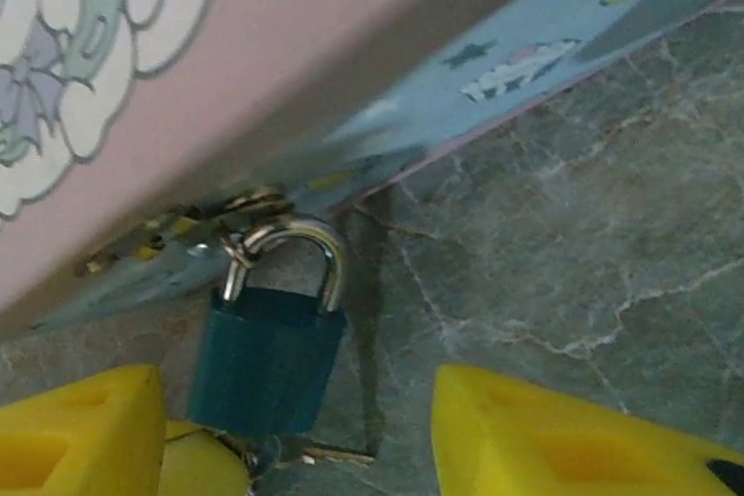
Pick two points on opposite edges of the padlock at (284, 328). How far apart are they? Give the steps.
Real span ≈ 2.5 cm
Endpoints: (211, 311), (339, 342)
Apparent span = sqrt((339 - 211)^2 + (342 - 311)^2) = 132 px
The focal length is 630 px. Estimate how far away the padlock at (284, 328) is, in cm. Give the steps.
Depth = focal length * real span / apparent span = 630 * 2.5 / 132 = 11.9 cm
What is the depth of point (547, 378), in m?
0.116
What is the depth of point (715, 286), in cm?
9.8
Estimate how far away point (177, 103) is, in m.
0.075
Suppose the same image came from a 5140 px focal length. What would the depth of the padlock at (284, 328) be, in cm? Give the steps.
Depth = focal length * real span / apparent span = 5140 * 2.5 / 132 = 97.3 cm
